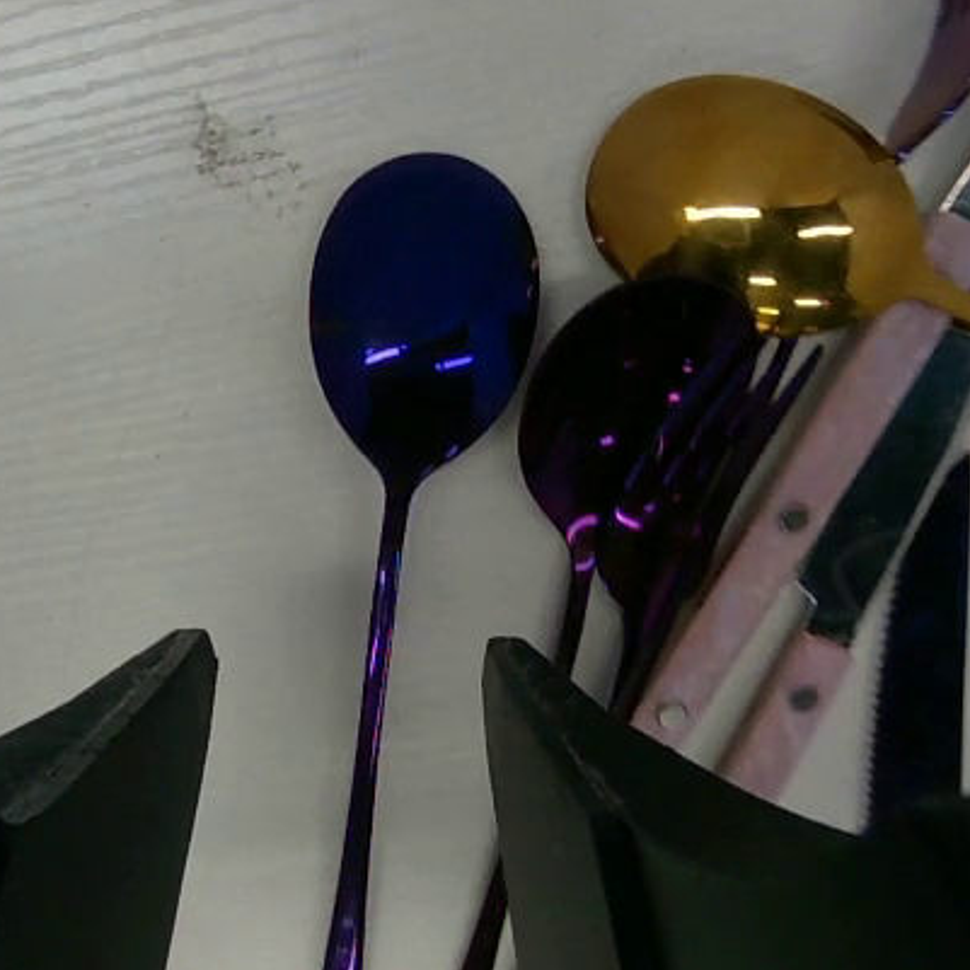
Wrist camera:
Splitting the image with a vertical line between the purple spoon @ (620, 368) and the dark blue spoon @ (426, 252), is the dark blue spoon @ (426, 252) in the left or right part? Return JSON.
=> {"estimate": "left"}
Would it be wrong to say the gold spoon @ (738, 180) is in the right half of the picture? Return JSON.
=> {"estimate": "no"}
Going left to right through the image, is the gold spoon @ (738, 180) the first of the gold spoon @ (738, 180) and the dark blue spoon @ (426, 252) you would count? Return JSON.
=> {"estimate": "no"}
